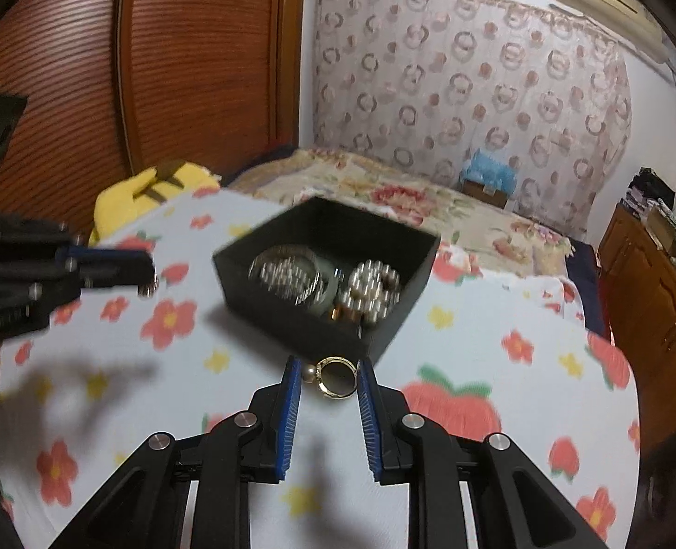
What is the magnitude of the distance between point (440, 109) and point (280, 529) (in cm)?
208.8

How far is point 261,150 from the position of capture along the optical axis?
1.201 m

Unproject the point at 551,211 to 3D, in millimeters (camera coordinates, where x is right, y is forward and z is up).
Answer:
(1457, 1516, 457)

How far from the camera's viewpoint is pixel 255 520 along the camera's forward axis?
0.344 ft

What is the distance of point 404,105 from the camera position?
1.707 m

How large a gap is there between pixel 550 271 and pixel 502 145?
1169 millimetres

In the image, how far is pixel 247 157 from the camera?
3.761 feet

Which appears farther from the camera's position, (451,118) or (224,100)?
(451,118)

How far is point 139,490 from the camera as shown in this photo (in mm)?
43

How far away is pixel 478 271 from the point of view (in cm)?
70.3

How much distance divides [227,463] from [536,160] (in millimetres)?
2091

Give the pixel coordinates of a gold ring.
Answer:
[338, 377]

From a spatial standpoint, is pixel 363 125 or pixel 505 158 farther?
pixel 363 125

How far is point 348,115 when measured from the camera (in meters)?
1.938

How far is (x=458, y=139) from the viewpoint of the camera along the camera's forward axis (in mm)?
1670

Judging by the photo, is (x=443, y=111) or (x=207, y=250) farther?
(x=443, y=111)

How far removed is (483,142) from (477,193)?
0.406m

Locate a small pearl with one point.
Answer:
(308, 371)

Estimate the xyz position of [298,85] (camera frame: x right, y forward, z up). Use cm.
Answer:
(-29.7, 187.5, 150.2)
